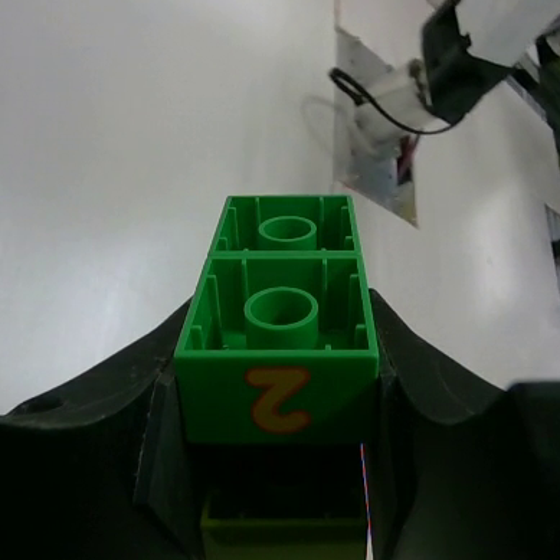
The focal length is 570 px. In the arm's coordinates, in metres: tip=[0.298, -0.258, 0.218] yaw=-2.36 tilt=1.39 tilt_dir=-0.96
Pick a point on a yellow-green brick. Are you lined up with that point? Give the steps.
Yellow-green brick: at (284, 524)
Going straight down, the gripper lands at: (27, 404)
Offset right in the picture ≈ -0.016 m (measured in the arm's xy plane; from this camera angle, the point appears right of the landing spot)
Offset up in the picture ≈ -0.053 m
Picture right, in the arm's axes = (cos(yaw), sin(yaw)) = (cos(-2.36), sin(-2.36)) = (-0.710, -0.704)
Picture up, in the arm's axes = (-sin(yaw), cos(yaw)) = (0.704, -0.710)
Move = offset right · picture right + offset up · picture up = -0.016 · (-0.710, -0.704) + (-0.053) · (0.704, -0.710) = (-0.026, 0.049) m
New position = tip + move = (0.298, -0.258) + (-0.026, 0.049) = (0.272, -0.209) m
Length of the move = √((-0.026)² + 0.049²) = 0.055 m
Lined up (within 0.02 m)? 0.055 ≥ 0.02, so no
